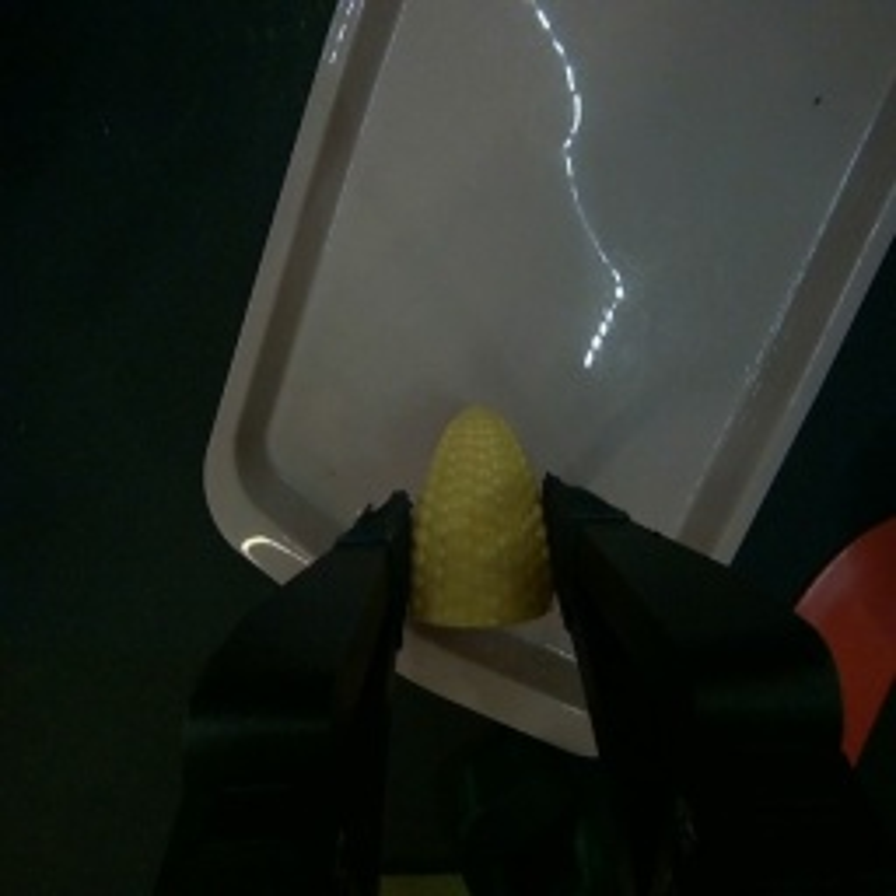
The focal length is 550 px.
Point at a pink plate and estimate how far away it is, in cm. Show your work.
Location: (561, 211)
Edge pixels: (253, 290), (866, 290)
Size in the image = 866 - 253 = 613 px
Real size ~ 17.5 cm
Distance from the camera = focal length * real size / size in the image = 550 * 17.5 / 613 = 15.7 cm
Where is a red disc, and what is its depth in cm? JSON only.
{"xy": [859, 631], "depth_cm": 18.1}
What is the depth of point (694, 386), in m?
0.17
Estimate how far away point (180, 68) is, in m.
0.16
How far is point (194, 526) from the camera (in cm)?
18.3
